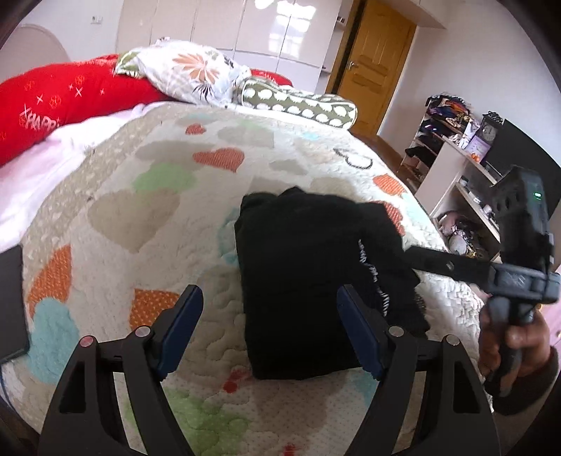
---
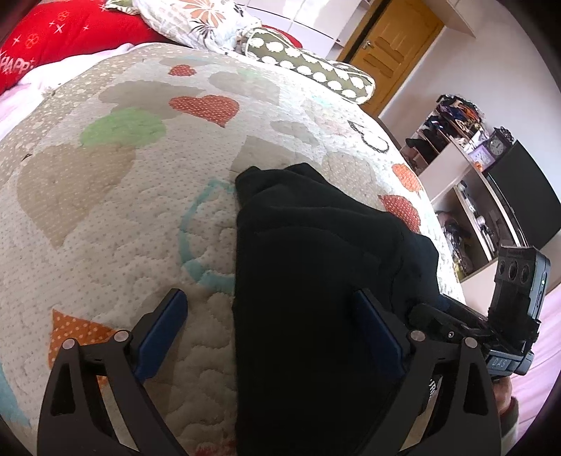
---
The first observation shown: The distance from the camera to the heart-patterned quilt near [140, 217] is 23 cm.
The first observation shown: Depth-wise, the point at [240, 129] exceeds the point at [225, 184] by 15 cm.
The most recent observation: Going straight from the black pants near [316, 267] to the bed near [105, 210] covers 14 cm.
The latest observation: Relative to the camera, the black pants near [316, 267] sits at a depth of 12 cm.
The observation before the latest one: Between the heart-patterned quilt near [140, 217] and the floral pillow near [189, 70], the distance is 56 cm.
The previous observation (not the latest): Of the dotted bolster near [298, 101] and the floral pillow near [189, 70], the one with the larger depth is the dotted bolster.
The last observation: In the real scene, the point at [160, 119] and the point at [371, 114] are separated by 325 cm, point to point.
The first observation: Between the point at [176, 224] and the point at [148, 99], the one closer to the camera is the point at [176, 224].
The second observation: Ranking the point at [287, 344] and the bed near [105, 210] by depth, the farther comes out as the bed near [105, 210].
